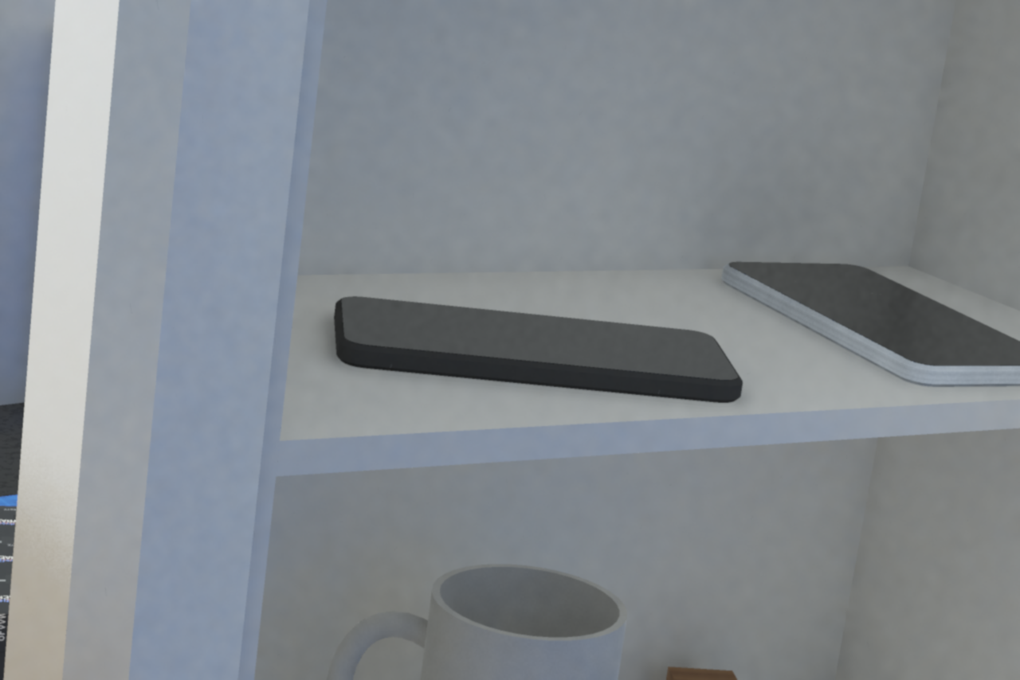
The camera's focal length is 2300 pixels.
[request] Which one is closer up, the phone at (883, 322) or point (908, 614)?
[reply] the phone at (883, 322)
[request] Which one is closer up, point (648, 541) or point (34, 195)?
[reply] point (648, 541)
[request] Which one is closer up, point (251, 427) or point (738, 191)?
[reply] point (251, 427)
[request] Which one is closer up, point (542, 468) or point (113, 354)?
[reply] point (113, 354)
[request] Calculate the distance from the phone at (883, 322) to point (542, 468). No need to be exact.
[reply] around 165 mm
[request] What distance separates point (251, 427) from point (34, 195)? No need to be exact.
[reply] around 3619 mm
